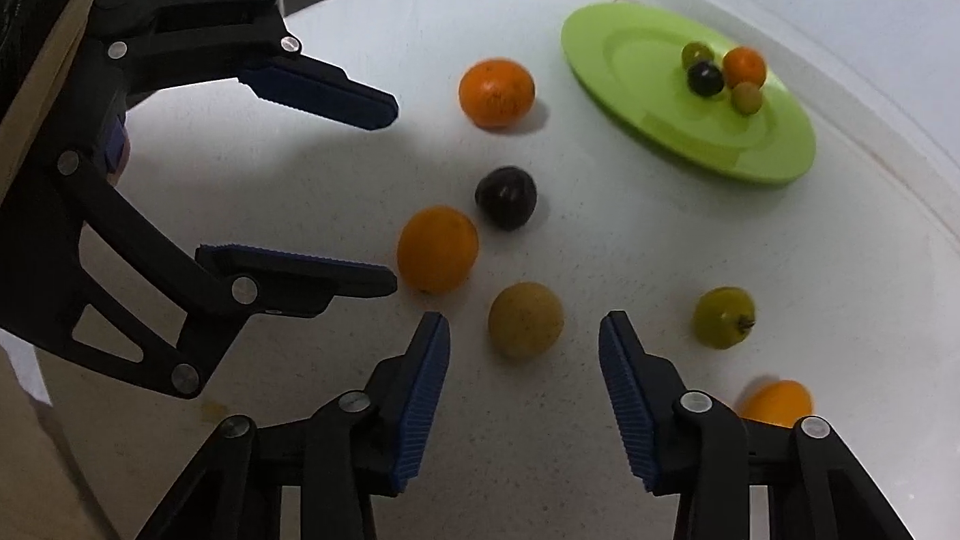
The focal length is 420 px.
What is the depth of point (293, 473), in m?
0.06
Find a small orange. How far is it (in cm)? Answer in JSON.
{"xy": [440, 243], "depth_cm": 15.1}
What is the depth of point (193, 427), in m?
0.11
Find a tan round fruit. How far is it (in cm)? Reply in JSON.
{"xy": [527, 313], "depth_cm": 14.5}
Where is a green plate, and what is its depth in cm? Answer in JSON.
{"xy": [621, 48], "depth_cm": 31.0}
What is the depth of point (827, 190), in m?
0.27
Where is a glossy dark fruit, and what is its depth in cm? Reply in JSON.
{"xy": [508, 190], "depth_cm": 17.8}
